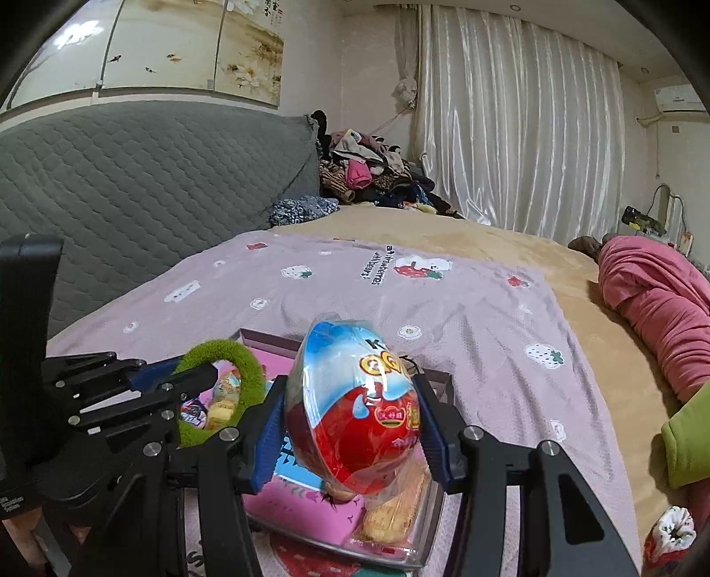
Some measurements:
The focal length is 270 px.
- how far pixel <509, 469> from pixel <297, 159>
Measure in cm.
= 156.9
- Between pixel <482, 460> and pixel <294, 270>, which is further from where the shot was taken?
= pixel <294, 270>
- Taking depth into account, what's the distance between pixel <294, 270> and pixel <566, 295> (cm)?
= 72.9
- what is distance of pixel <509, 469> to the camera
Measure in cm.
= 5.9
